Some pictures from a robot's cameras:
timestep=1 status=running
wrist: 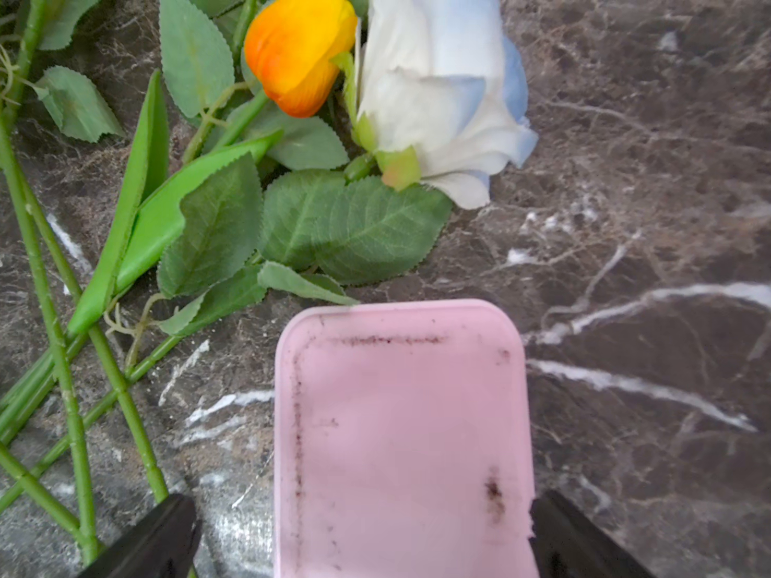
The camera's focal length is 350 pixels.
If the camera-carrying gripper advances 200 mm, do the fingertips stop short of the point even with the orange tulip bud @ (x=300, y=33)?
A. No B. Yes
A
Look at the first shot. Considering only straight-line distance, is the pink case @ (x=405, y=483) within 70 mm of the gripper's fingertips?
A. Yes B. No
A
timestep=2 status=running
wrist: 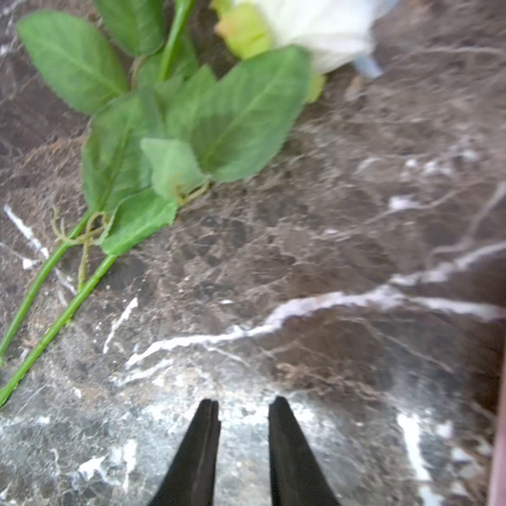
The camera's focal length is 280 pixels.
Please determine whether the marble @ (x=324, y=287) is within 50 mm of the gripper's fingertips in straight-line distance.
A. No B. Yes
A
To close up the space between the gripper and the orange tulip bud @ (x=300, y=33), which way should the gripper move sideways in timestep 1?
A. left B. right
A
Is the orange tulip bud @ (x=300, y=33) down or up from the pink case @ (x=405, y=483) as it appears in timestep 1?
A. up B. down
A
